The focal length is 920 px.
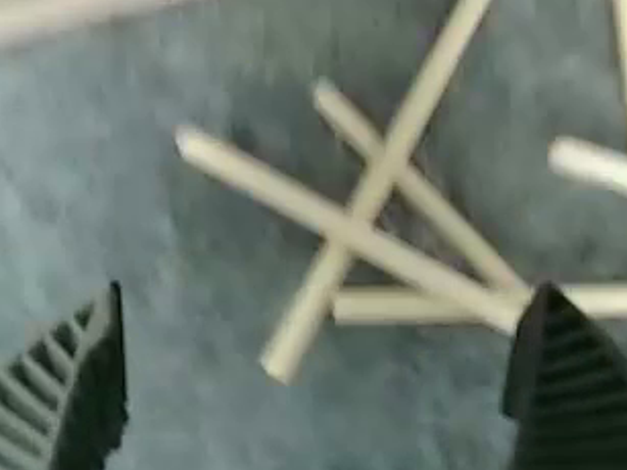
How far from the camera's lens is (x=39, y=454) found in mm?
95

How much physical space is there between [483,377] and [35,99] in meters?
0.112

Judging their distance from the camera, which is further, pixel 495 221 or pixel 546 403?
pixel 495 221

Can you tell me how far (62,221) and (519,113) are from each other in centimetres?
10.3

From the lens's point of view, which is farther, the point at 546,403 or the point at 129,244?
the point at 129,244

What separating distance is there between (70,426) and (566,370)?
0.188ft

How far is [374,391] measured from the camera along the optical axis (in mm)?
194

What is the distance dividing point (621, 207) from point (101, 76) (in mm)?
117

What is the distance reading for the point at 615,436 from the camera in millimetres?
99

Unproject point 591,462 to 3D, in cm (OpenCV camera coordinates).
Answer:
(2.7, 2.2, 9.6)

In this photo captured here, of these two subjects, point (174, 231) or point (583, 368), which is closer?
point (583, 368)

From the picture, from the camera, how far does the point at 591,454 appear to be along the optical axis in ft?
0.318

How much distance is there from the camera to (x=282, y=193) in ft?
0.635

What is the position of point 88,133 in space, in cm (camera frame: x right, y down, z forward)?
(-4.9, -2.2, 19.6)

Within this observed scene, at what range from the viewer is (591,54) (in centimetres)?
21.4

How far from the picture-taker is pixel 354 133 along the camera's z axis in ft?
0.665

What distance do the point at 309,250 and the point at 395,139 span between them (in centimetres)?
3.1

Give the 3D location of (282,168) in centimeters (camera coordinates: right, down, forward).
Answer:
(-0.7, -1.4, 20.0)

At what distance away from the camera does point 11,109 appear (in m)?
0.195

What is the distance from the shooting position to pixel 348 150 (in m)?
0.202

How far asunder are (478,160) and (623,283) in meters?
0.039
